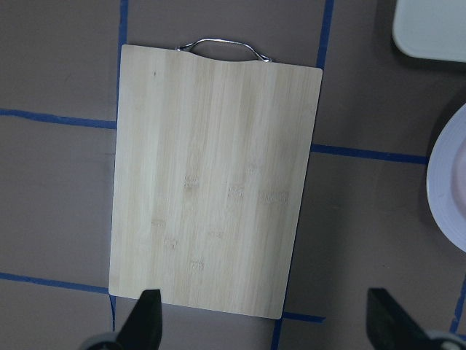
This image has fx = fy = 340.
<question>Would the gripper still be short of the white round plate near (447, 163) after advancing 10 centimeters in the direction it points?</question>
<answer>yep</answer>
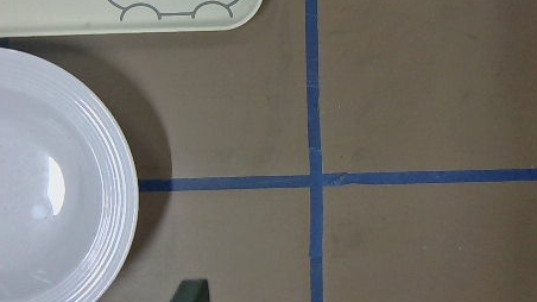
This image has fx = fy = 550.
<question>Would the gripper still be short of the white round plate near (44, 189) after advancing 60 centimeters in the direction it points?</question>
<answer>nope</answer>
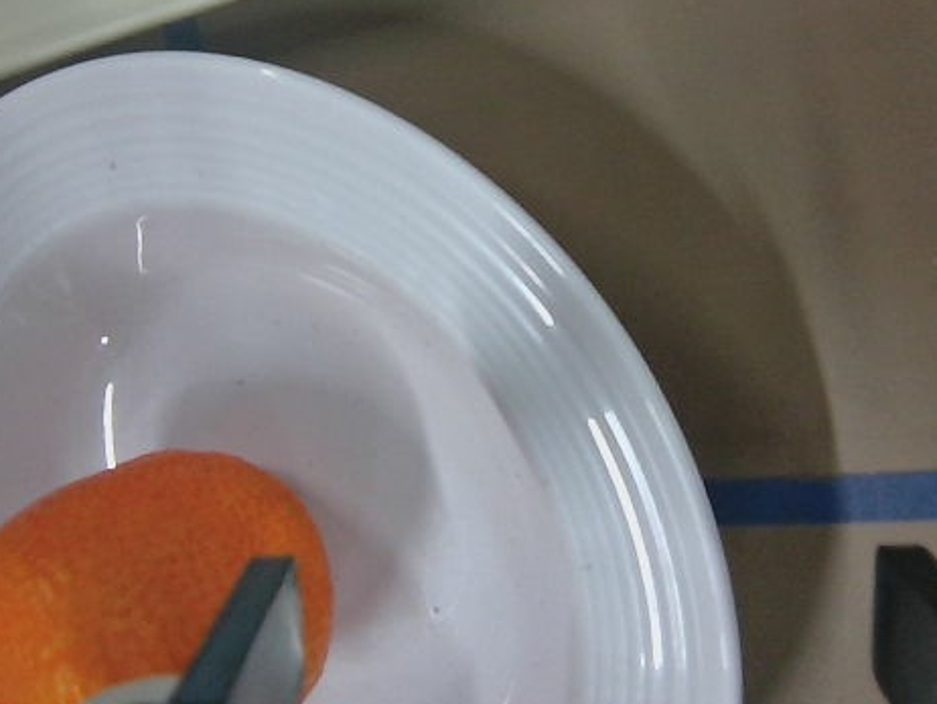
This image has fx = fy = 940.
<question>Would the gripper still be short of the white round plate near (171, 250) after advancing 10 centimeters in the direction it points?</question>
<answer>nope</answer>
